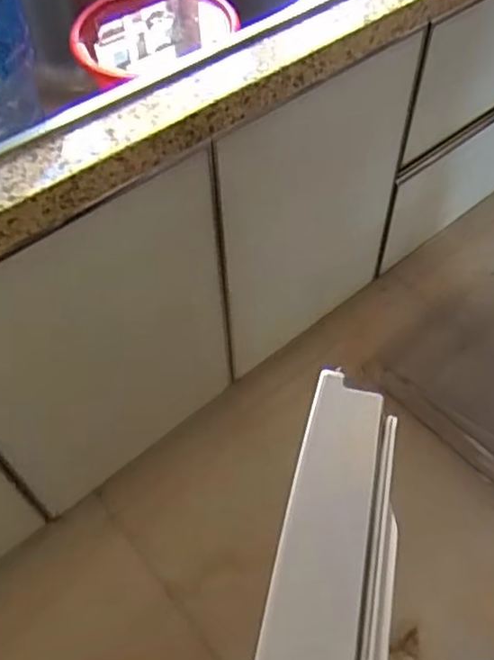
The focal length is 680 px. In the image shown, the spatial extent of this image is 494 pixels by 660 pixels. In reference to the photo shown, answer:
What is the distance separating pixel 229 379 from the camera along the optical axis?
1.31 metres

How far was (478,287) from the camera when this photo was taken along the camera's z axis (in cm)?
145.8

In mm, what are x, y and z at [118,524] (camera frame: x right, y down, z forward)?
(-225, 341, 1267)

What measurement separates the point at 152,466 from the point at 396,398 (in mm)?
475

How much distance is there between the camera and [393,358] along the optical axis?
4.418 feet

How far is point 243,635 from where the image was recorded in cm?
117.4

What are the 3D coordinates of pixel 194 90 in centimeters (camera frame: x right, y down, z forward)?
(-5.8, -26.5, 74.4)

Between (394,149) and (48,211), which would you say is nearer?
(48,211)

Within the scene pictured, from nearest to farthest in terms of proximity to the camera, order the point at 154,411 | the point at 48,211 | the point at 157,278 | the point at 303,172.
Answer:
1. the point at 48,211
2. the point at 157,278
3. the point at 303,172
4. the point at 154,411

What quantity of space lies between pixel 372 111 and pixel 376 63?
102 mm

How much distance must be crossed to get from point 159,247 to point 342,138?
0.36 meters

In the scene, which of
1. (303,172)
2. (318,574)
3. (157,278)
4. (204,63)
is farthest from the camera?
(303,172)

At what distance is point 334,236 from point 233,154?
1.208 ft

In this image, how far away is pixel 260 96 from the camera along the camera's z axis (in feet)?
2.54

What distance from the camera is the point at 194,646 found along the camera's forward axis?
115.8 centimetres

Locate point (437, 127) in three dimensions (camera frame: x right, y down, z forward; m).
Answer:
(0.346, -0.368, 1.192)

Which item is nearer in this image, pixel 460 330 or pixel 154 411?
pixel 154 411

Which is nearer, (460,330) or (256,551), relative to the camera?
(256,551)

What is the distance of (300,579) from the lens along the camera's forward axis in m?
0.50

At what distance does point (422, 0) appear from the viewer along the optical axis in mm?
846

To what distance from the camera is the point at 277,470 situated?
1.36m

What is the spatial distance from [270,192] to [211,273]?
0.528 ft

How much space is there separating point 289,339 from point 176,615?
1.721 ft
